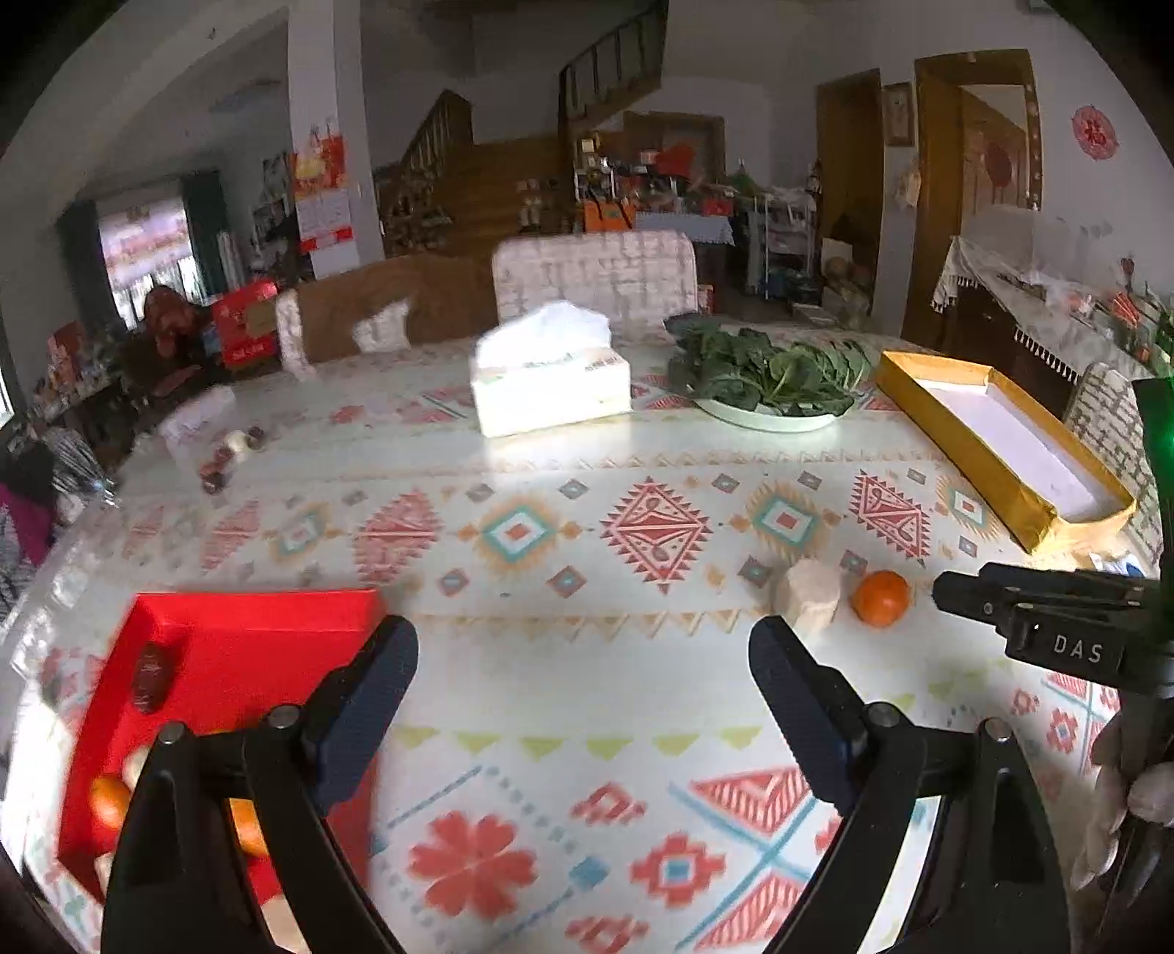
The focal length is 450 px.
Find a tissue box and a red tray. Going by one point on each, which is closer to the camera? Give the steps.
Tissue box: at (585, 385), depth ≈ 38.3 cm
Red tray: at (254, 654), depth ≈ 21.3 cm
Compare the depths: 21.3 < 38.3
Closer to the camera: red tray
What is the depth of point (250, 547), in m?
0.299
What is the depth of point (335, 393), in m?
0.535
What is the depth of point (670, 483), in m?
0.328
